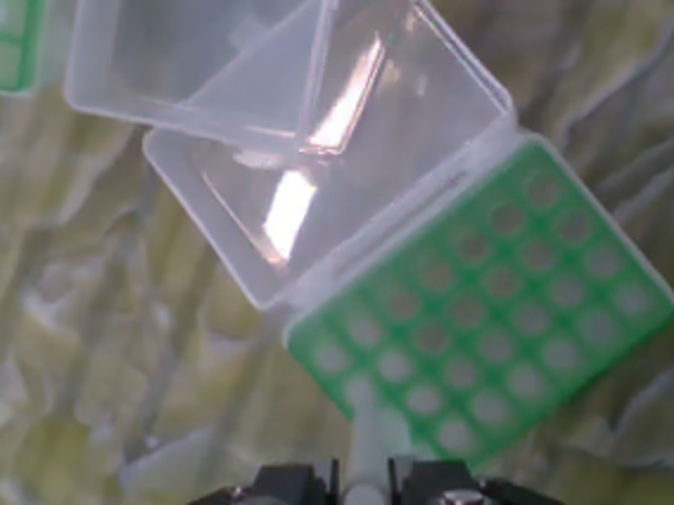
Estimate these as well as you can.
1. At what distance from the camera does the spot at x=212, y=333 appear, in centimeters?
54.7 cm.
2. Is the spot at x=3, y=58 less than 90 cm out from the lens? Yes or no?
Yes.
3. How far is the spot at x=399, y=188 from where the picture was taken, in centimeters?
It's 50.6 cm away.
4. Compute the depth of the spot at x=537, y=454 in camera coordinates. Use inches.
Roughly 22.0 in from the viewpoint.
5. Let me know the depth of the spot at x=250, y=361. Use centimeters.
The camera is 55.0 cm from the spot at x=250, y=361.
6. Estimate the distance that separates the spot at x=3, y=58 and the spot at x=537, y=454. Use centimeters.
The distance is about 33.3 cm.
